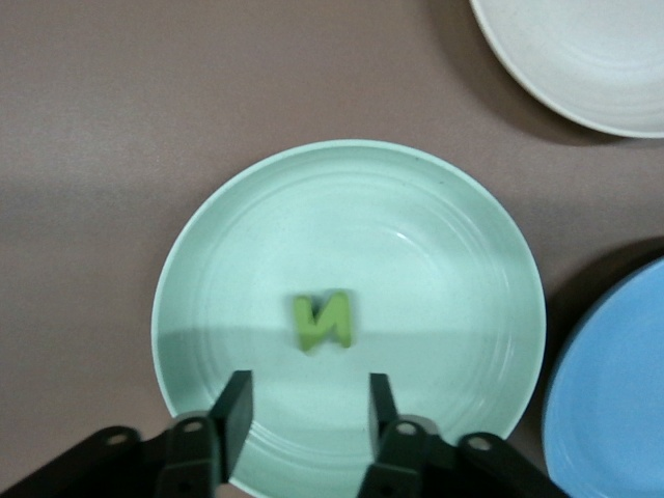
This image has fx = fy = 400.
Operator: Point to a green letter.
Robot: (324, 320)
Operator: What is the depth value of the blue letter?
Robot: I can't answer that: there isn't a blue letter in the photo.
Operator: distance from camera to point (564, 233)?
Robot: The camera sees point (564, 233) at a depth of 227mm.
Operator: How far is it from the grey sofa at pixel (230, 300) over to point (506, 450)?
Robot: This photo doesn't show any grey sofa.
